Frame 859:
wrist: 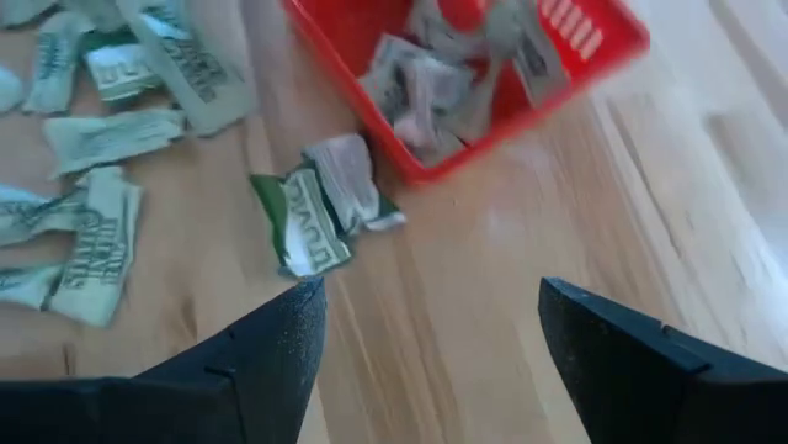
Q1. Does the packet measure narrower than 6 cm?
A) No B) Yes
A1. B

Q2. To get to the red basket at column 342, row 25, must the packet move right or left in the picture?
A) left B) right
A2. B

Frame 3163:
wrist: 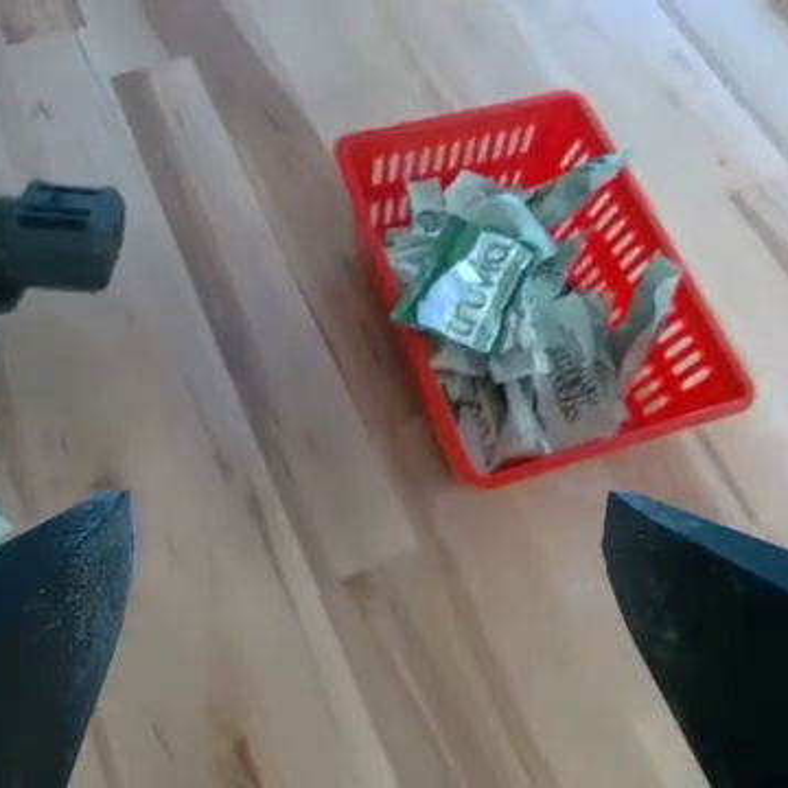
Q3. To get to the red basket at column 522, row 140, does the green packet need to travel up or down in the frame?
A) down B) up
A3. B

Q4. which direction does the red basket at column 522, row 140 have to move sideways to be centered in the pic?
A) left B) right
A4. A

